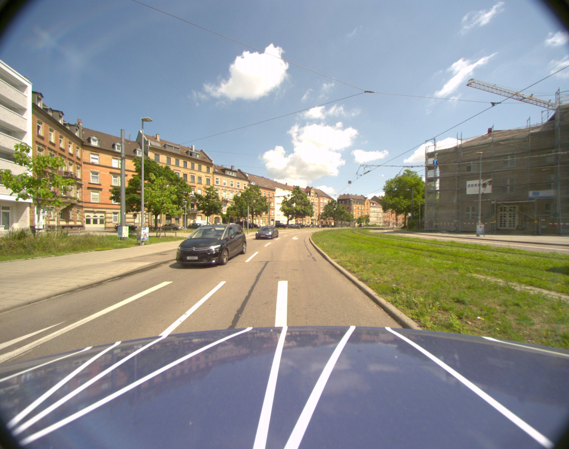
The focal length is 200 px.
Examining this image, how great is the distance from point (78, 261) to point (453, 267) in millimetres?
14540

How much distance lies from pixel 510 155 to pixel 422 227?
644 inches

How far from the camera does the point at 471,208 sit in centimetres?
2915

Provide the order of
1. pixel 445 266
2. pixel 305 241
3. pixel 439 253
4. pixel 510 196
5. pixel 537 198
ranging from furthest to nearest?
pixel 510 196
pixel 537 198
pixel 305 241
pixel 439 253
pixel 445 266

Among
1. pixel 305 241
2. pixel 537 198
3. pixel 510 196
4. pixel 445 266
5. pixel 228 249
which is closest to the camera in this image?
pixel 445 266

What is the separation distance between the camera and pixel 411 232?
31.4 m

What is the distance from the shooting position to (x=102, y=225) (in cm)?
3895

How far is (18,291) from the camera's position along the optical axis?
193 inches

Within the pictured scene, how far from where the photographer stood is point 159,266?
8.35 meters

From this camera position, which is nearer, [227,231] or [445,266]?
[445,266]

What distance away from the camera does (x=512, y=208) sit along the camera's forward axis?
2669cm

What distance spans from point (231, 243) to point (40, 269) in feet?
21.5

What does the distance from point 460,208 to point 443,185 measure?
13.7ft

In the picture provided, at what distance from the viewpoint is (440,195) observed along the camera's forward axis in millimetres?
30091

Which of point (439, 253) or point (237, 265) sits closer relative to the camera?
point (237, 265)

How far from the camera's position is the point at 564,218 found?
937 inches

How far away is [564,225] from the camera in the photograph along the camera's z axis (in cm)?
2371

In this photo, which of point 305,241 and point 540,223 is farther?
point 540,223

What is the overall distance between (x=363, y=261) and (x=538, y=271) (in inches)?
201

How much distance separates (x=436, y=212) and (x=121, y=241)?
127 feet

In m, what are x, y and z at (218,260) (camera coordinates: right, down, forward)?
(-2.49, 1.23, 7.38)

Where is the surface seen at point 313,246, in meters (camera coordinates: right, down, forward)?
(1.98, 1.38, 14.10)

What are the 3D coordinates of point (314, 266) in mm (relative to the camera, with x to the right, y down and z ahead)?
(1137, 1574, 7820)
